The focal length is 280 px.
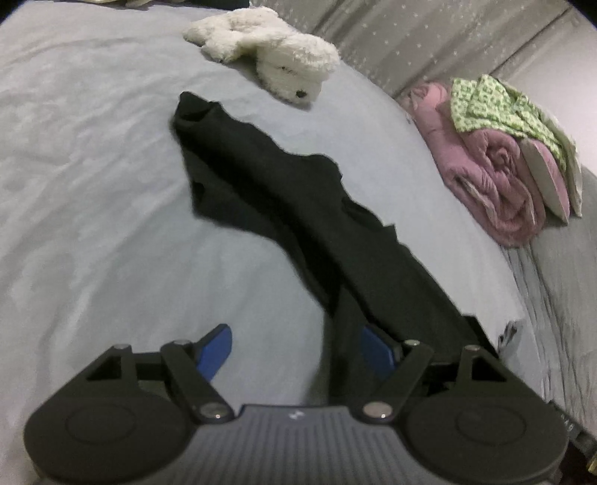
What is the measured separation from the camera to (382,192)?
15.44 inches

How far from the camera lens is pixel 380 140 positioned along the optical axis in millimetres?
550

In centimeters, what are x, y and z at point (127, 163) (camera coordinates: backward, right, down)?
(-16.4, -12.1, -7.1)

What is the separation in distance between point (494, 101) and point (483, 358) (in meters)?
1.153

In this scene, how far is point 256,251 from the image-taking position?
19.8cm

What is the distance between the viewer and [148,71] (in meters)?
0.227

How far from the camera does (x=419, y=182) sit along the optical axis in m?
0.563

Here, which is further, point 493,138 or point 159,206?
point 493,138

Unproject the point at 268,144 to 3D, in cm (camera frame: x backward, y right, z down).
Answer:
(-25.9, -2.7, -11.8)

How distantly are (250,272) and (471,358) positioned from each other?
0.144m

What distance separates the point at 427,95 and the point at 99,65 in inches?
72.92

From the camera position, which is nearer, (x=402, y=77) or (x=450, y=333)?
(x=450, y=333)

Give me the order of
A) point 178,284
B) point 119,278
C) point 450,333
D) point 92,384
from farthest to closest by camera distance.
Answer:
point 450,333 → point 178,284 → point 119,278 → point 92,384

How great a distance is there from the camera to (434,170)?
75.9cm

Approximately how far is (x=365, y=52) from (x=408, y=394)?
232.8 centimetres

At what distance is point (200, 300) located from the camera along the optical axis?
0.155 meters

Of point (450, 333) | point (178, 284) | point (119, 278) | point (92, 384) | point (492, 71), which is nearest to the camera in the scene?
point (92, 384)

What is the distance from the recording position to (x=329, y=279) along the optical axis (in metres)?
0.212

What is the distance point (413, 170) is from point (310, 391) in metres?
0.584

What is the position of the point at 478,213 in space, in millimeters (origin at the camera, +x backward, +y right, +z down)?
(-789, 618, -168)

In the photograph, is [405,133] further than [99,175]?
Yes

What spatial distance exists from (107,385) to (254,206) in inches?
6.75

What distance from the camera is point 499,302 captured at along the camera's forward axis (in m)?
0.530
